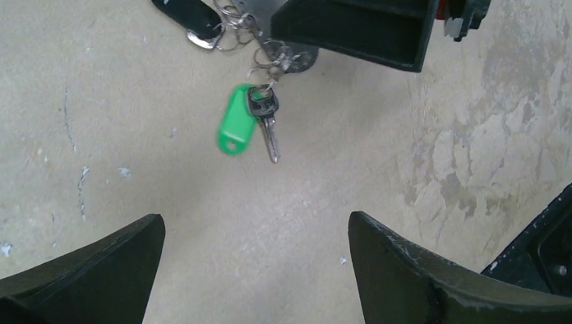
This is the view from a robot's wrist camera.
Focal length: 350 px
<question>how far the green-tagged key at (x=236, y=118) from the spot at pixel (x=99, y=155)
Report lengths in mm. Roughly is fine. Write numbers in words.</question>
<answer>eighty-four millimetres</answer>
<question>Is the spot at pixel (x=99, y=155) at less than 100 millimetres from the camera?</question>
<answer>no</answer>
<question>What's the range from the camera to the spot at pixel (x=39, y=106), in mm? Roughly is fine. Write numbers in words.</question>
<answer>one hundred eighty-eight millimetres</answer>
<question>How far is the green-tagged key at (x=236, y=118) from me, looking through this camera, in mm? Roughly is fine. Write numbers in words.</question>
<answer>two hundred twenty-nine millimetres</answer>
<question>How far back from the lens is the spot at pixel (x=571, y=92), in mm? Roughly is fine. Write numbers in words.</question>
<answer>three hundred eighty-four millimetres</answer>
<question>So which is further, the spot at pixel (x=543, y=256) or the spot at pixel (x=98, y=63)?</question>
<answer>the spot at pixel (x=543, y=256)</answer>
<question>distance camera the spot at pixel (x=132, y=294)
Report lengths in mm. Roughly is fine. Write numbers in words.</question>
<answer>one hundred twelve millimetres</answer>
